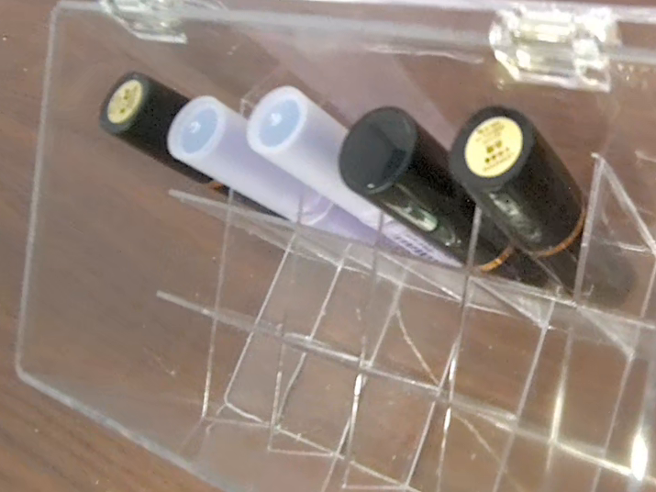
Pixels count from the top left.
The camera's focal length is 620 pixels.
Give the depth of the spot at column 144, row 141 relative to the camera. Use centimeters.
about 20.9 cm
Give the depth of the spot at column 511, row 184 relative to the camera. Use centimeters.
about 12.3 cm
Give the depth of the spot at column 525, row 189 relative to the camera. Use centimeters.
about 12.5 cm
Give the depth of the spot at column 117, row 436 relative to the camera. Use centimeters.
about 29.9 cm
Give the depth of the spot at column 449, row 452 relative to the camera. Use centimeters.
about 19.6 cm
